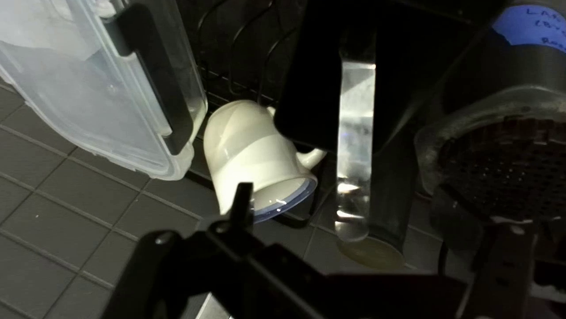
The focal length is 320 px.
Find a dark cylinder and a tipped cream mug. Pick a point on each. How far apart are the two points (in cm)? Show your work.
Dark cylinder: pixel (388, 212), depth ≈ 28.2 cm
Tipped cream mug: pixel (248, 146), depth ≈ 26.6 cm
Gap across the image ≈ 13.3 cm
Depth gap = 28.2 − 26.6 = 1.6 cm
Distance = √(gap across the image² + depth gap²) = √(13.3² + 1.6²) = 13.4 cm
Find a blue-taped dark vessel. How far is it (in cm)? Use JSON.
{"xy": [522, 57], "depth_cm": 18.2}
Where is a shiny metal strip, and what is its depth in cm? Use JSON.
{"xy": [356, 146], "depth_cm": 15.4}
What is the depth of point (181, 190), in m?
0.373
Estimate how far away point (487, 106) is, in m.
0.153
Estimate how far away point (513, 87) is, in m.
0.143
